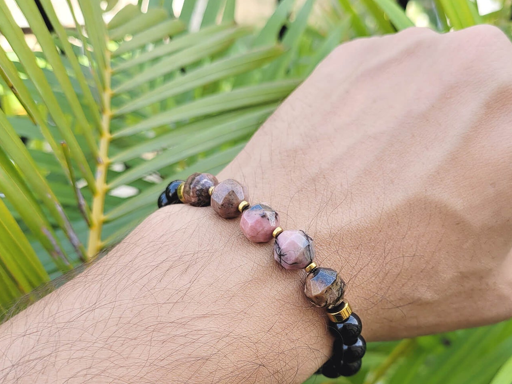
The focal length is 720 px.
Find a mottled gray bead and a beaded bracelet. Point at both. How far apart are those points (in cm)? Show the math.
Mottled gray bead: at (324, 286), depth ≈ 17.9 cm
Beaded bracelet: at (285, 256), depth ≈ 18.2 cm
Offset in the image plane ≈ 1.2 cm
Depth offset = 18.2 - 17.9 = 0.3 cm
Total distance = √(offset in the image plane² + depth offset²) = √(1.2² + 0.3²) = 1.2 cm
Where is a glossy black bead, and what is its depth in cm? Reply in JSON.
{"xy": [347, 329], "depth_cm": 18.5}
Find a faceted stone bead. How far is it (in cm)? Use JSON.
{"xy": [293, 250], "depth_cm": 18.1}
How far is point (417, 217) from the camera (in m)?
0.197
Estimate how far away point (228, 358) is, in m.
0.176
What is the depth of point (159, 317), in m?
0.177
